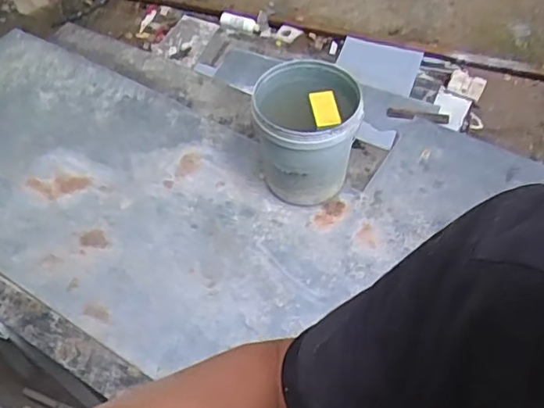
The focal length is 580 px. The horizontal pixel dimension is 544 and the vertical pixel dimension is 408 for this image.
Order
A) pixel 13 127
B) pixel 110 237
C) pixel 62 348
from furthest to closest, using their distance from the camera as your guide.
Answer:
pixel 13 127, pixel 110 237, pixel 62 348

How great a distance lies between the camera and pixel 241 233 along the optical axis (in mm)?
1681

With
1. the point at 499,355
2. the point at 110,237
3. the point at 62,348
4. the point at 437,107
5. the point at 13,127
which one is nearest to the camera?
the point at 499,355

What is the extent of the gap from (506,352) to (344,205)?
147.5 cm

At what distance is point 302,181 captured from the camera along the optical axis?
5.313ft

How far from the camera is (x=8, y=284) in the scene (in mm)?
1595

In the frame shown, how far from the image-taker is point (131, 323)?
1529 mm

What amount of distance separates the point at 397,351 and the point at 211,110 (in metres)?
1.716

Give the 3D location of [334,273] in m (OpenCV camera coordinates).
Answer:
(0.174, 0.191, 1.606)

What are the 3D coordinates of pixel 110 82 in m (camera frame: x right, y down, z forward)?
(-0.544, -0.410, 1.959)

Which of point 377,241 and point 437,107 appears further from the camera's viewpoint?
point 437,107

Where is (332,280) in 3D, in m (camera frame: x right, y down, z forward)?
(0.166, 0.209, 1.596)

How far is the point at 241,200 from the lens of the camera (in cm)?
174.7

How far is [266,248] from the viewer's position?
164.7 centimetres

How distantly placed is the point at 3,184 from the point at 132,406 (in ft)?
5.214

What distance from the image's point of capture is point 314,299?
1569 millimetres

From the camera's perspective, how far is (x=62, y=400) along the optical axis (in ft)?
6.714

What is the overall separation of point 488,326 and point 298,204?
1.470m

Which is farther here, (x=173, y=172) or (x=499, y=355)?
(x=173, y=172)

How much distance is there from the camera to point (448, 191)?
177.6 cm

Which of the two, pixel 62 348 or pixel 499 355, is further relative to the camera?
pixel 62 348

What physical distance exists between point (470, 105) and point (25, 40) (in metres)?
1.925

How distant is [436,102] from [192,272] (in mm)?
1670
